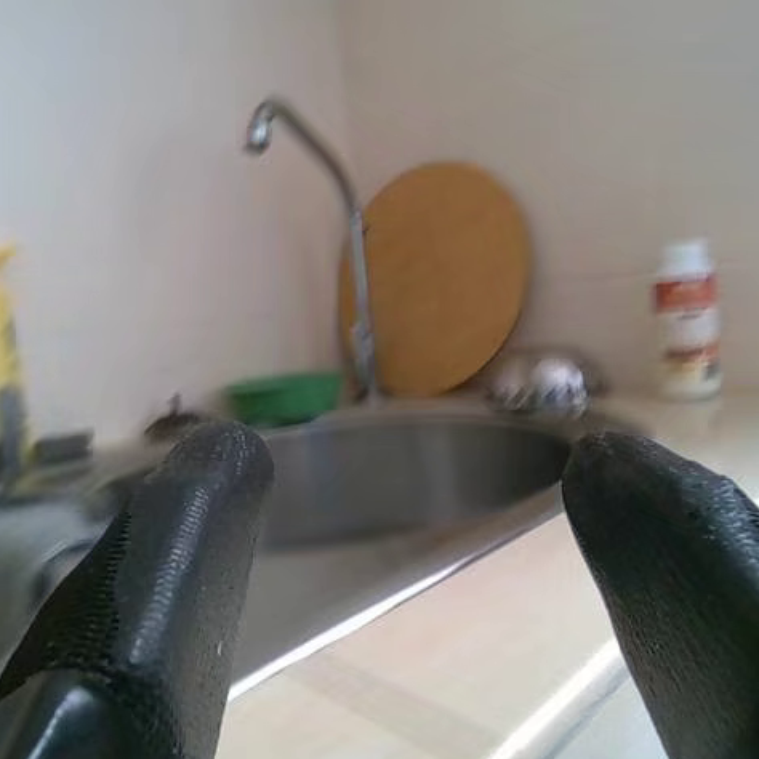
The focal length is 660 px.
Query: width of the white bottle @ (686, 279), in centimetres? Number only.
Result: 5.1
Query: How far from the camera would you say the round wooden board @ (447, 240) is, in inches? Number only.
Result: 30.8
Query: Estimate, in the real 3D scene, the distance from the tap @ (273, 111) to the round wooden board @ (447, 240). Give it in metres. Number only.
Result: 0.245
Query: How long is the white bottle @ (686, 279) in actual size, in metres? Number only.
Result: 0.134
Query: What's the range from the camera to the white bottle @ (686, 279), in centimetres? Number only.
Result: 55.2
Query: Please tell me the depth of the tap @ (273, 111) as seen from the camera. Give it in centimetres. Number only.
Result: 68.5
